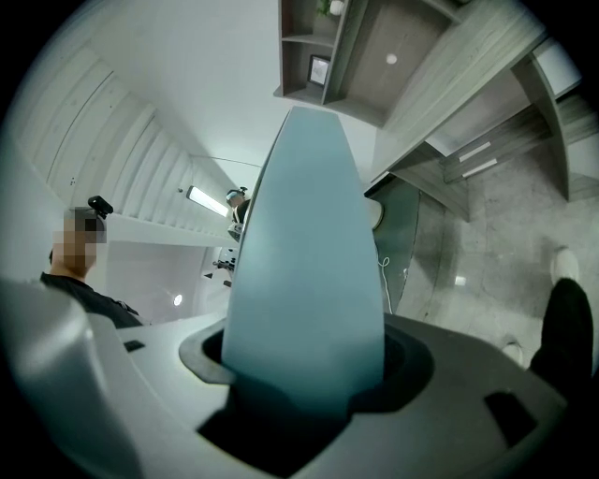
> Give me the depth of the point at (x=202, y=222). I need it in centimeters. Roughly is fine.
251 cm.
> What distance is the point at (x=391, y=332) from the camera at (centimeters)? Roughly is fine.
6 cm.
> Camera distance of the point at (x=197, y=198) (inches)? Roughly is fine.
70 in.
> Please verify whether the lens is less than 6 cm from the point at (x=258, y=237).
No.
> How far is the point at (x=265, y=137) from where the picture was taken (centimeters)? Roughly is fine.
112 cm.
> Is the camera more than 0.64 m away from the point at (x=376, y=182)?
Yes.
